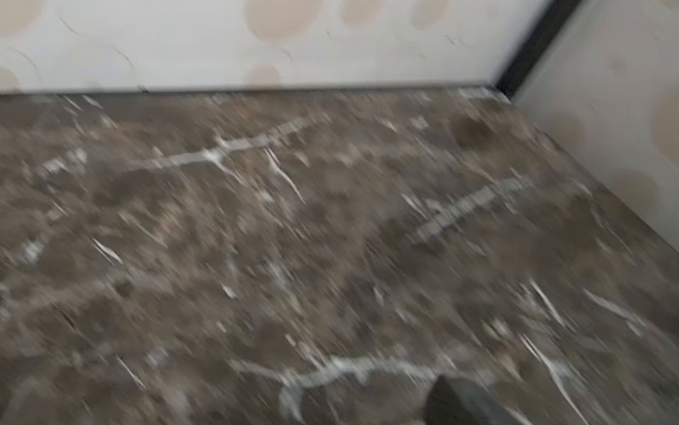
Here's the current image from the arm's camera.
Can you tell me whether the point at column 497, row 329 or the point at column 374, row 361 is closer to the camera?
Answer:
The point at column 374, row 361
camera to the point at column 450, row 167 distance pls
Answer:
0.685 meters
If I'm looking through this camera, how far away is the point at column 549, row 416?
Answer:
0.504 meters
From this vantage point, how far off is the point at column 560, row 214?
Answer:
0.704 meters
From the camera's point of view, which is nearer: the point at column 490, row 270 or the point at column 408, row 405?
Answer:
The point at column 408, row 405
